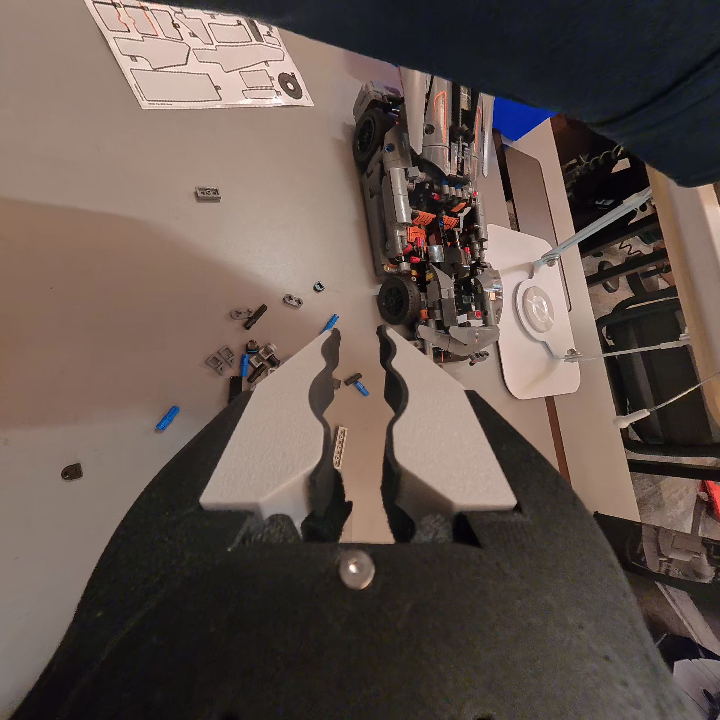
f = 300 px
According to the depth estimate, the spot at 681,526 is 2.110 m from the camera.
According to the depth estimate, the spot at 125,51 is 0.218 m from the camera.
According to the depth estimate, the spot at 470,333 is 0.263 m from the camera.
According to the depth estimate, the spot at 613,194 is 1.692 m from the camera.
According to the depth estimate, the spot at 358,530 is 0.240 m from the camera.
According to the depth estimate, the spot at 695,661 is 0.277 m from the camera.
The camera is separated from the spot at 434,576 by 0.049 m.
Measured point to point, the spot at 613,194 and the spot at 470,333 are 2.148 m apart.
